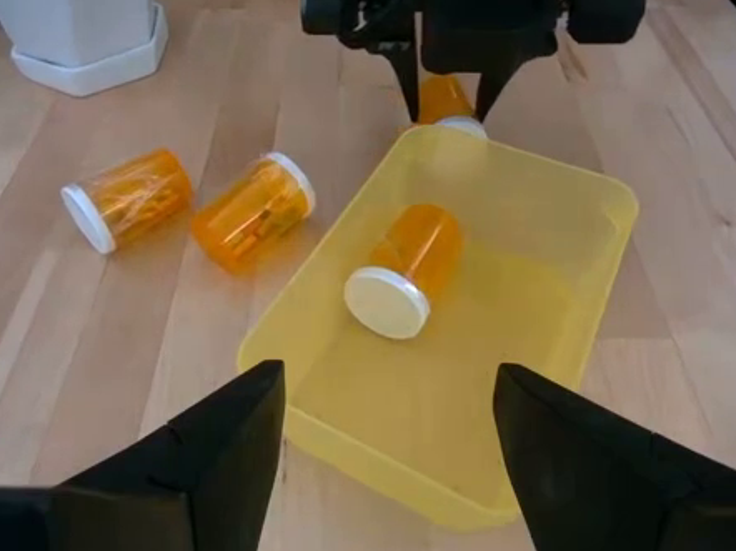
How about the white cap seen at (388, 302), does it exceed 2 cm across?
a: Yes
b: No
a
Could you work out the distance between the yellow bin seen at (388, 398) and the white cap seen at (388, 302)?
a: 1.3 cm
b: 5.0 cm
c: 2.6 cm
b
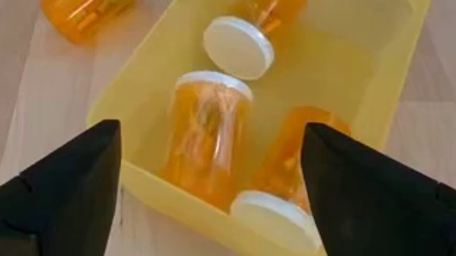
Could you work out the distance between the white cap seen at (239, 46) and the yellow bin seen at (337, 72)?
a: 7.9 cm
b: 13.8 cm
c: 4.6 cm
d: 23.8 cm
a
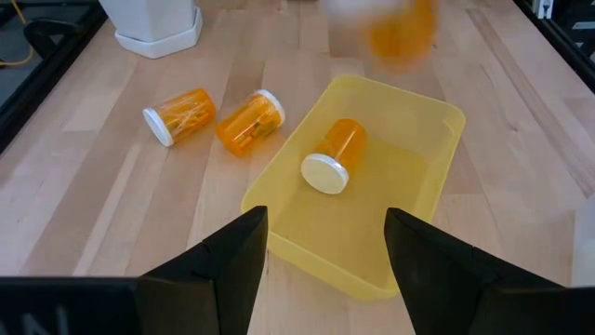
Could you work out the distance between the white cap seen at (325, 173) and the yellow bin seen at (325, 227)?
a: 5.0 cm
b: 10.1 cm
a
